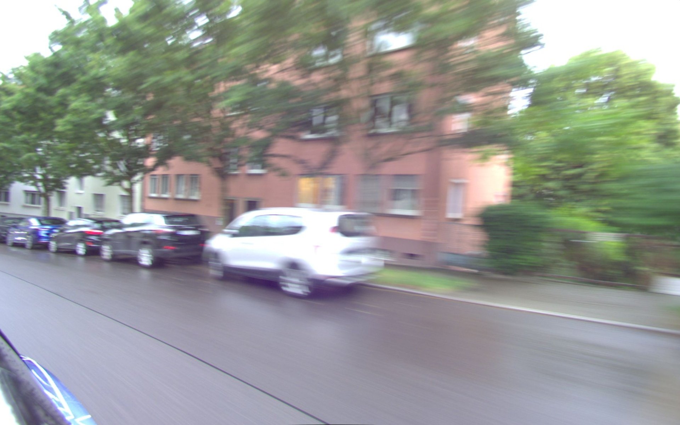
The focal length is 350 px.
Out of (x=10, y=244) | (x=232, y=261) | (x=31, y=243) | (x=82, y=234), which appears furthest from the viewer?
(x=10, y=244)

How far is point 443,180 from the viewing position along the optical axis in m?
11.6

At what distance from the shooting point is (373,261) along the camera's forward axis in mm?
7157

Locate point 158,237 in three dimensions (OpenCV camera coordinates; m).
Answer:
(-4.93, 0.70, 9.87)

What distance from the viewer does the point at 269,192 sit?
643 inches

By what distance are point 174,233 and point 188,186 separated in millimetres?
11109

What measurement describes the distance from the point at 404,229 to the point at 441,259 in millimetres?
1581

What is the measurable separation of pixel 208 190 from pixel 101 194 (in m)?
12.4

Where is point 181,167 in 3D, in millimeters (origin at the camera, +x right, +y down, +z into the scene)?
(-8935, -2486, 20639)

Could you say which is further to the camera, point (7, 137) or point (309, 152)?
point (7, 137)

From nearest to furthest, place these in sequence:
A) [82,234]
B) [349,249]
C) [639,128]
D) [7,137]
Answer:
[349,249]
[639,128]
[82,234]
[7,137]

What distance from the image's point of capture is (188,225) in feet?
34.0

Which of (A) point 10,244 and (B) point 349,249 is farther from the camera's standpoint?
(A) point 10,244

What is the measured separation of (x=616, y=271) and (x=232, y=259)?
18.1 metres

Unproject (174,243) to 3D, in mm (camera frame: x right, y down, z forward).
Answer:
(-4527, 873, 9989)

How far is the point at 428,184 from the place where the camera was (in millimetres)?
11879

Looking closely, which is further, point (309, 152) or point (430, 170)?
point (309, 152)

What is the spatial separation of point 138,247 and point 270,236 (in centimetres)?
553

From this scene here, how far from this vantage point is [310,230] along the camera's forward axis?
6419 millimetres

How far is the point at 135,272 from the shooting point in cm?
984

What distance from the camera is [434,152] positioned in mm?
11641

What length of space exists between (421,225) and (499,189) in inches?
345

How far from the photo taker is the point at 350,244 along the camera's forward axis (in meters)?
6.41
